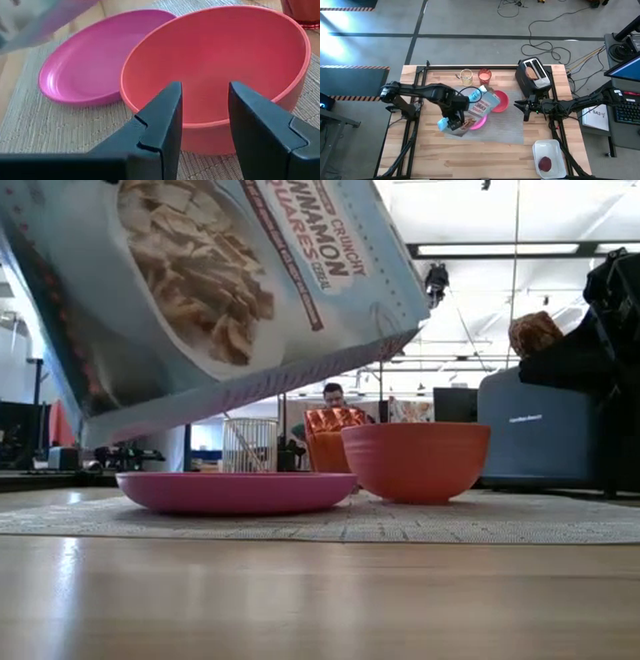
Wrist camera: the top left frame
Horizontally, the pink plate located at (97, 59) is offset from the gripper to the left.
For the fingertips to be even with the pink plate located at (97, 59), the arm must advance 27.6 cm.
